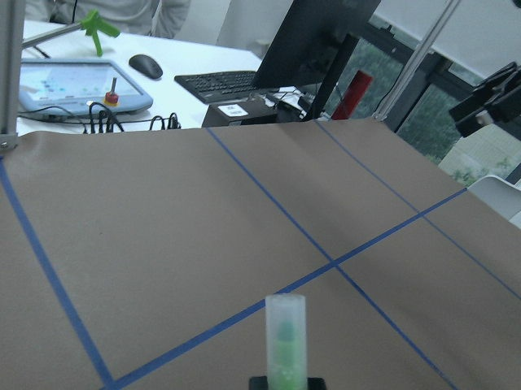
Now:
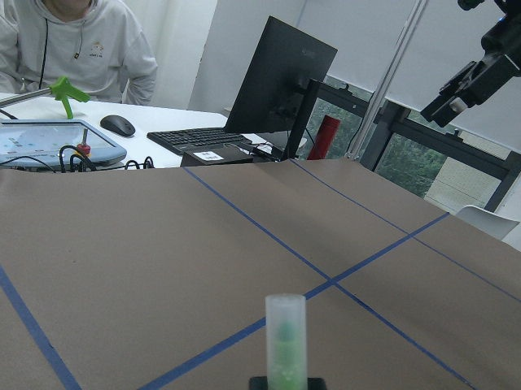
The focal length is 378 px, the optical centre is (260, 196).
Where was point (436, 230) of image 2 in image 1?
[449, 209]
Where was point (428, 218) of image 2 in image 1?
[443, 195]
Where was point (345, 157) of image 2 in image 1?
[372, 117]
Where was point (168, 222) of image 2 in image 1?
[187, 193]
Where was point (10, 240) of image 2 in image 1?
[45, 210]
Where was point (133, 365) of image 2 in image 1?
[148, 338]
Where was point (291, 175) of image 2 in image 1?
[312, 140]
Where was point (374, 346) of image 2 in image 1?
[361, 332]
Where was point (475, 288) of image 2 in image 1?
[471, 276]
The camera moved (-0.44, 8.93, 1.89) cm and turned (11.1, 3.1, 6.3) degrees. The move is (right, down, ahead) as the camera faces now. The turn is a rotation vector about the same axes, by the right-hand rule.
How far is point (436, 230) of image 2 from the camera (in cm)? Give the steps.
Match in image 1: (449, 209)
Lens distortion: small
Without the rotation = (449, 209) rotated by (-11.1, -3.1, -6.3) degrees = (432, 262)
Parallax in y = 262 − 230 = 32 px
Pixels from centre = 262 − 196 = 66 px
Depth = (focal length × move down − pixels from centre × move ahead) ÷ parallax = (378 × 8.93 − 66 × 1.89) ÷ 32 = (3375.54 − 124.74) ÷ 32 = 3250.8 ÷ 32 = 101.6 cm
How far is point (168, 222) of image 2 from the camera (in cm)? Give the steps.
Match in image 1: (187, 193)
Lens distortion: small
Without the rotation = (187, 193) rotated by (-11.1, -3.1, -6.3) degrees = (168, 277)
Parallax in y = 277 − 222 = 55 px
Pixels from centre = 277 − 196 = 81 px
Depth = (focal length × move down − pixels from centre × move ahead) ÷ parallax = (378 × 8.93 − 81 × 1.89) ÷ 55 = (3375.54 − 153.09) ÷ 55 = 3222.45 ÷ 55 = 58.6 cm
